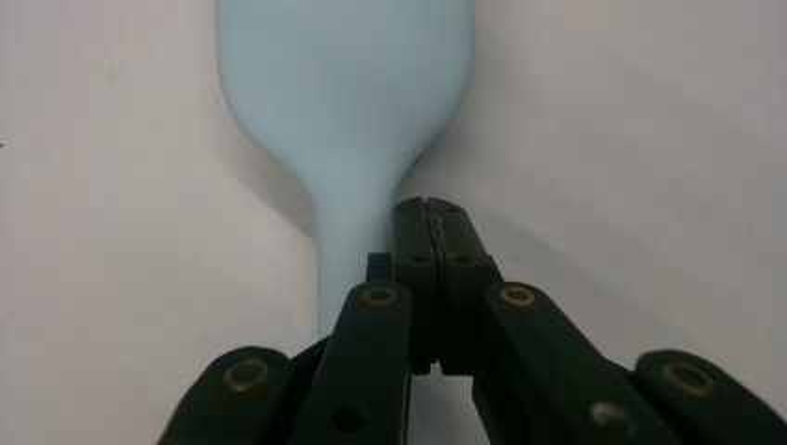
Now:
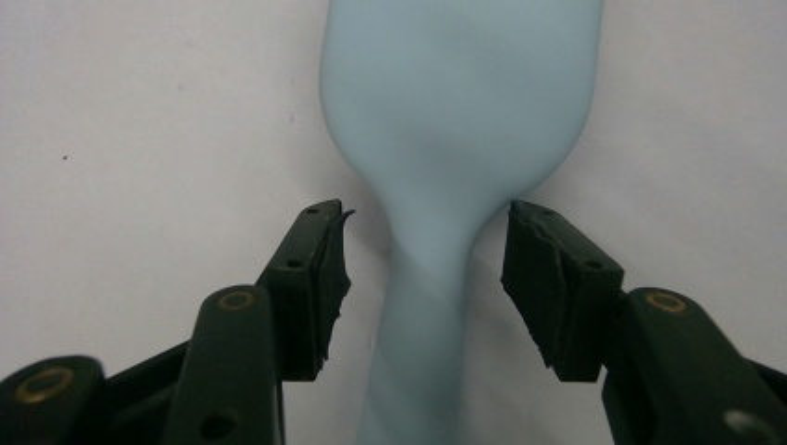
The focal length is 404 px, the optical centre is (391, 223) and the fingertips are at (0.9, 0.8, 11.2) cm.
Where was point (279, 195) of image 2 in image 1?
[211, 176]
